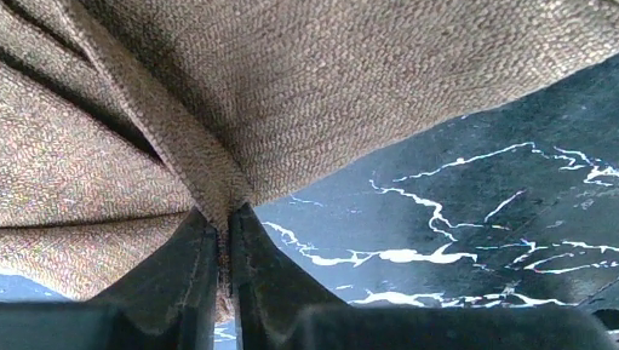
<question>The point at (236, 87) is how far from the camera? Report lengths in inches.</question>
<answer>Roughly 4in.</answer>
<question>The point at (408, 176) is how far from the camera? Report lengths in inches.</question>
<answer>Roughly 6in.</answer>
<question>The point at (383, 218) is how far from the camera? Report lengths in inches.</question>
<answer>Roughly 7in.</answer>
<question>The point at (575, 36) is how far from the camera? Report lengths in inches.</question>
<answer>Roughly 4in.</answer>
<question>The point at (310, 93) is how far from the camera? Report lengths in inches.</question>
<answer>Roughly 4in.</answer>
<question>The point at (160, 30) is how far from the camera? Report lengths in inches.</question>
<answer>Roughly 4in.</answer>
